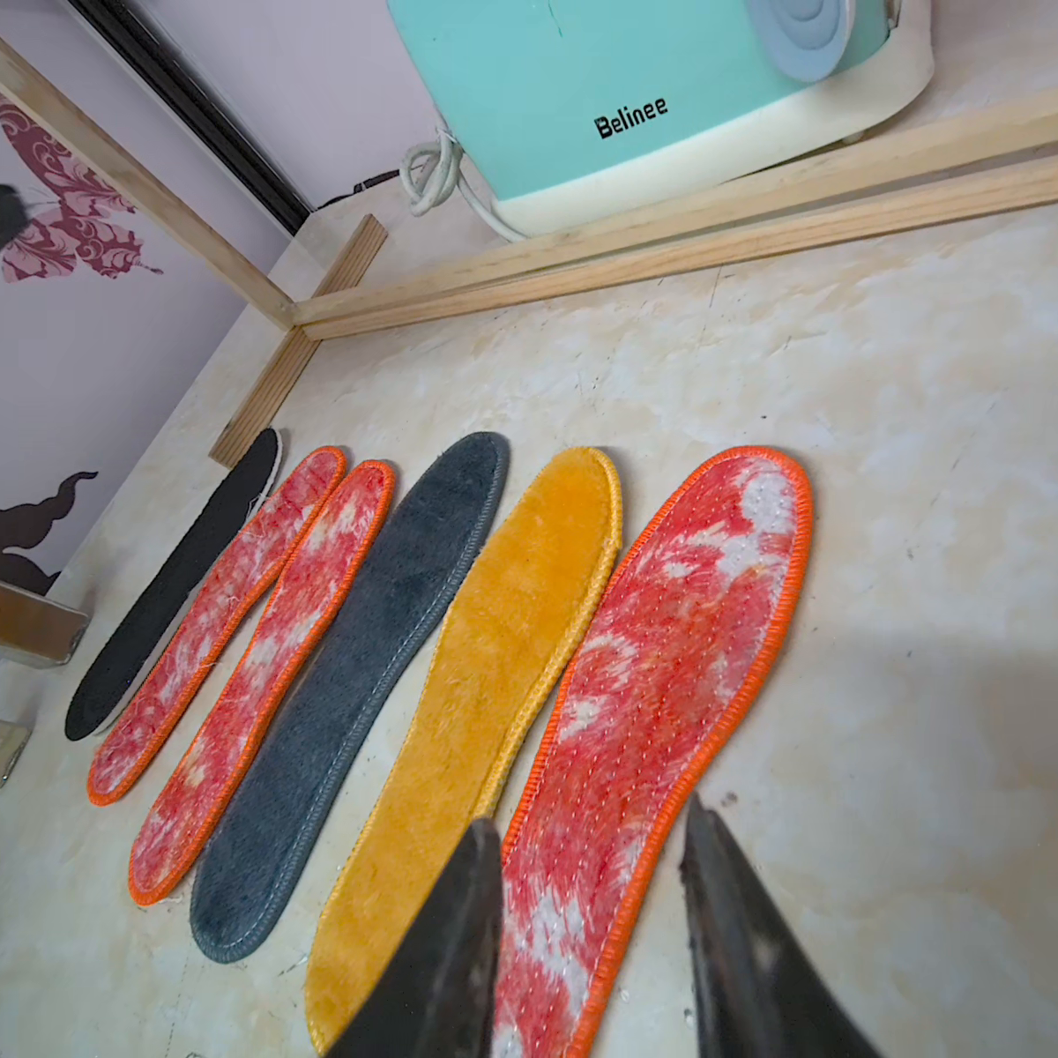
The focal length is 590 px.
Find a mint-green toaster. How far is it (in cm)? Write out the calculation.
Pixel: (607, 104)
Edge pixels: (443, 117), (888, 117)
Size in the image = 888 - 443 = 445 px
Physical size ~ 25.4 cm
Distance = focal length * physical size / size in the image = 590 * 25.4 / 445 = 33.7 cm
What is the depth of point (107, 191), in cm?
66.3
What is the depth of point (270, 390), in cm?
51.5
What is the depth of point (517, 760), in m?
0.24
